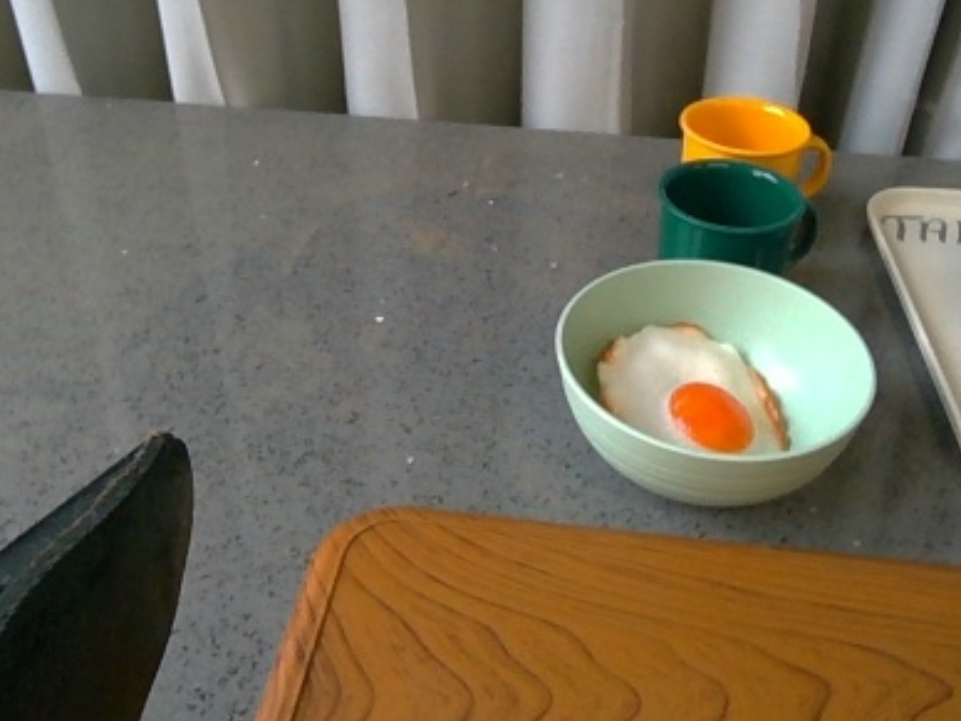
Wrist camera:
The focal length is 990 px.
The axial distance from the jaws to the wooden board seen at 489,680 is 5.2 inches.
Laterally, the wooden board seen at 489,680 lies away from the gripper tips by 0.4 inches to the left.
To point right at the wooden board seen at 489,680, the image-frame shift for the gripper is down.
